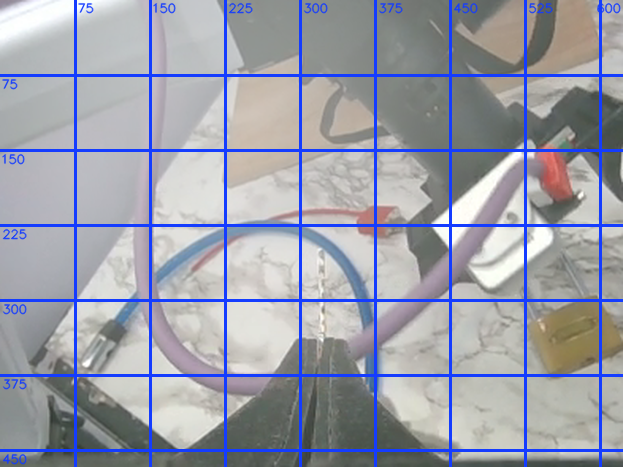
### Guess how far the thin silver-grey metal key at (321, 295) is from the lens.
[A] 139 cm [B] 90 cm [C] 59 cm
C

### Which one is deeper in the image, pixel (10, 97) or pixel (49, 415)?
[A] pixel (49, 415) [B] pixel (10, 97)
A

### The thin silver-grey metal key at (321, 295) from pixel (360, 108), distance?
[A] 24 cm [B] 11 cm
A

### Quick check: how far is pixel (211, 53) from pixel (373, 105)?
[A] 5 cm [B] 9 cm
B

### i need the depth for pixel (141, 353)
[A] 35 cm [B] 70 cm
B

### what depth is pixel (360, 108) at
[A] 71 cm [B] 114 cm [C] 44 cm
A

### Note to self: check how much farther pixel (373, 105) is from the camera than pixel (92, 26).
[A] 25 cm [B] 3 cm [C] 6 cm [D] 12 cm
C

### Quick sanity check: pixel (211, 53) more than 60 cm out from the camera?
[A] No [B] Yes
A

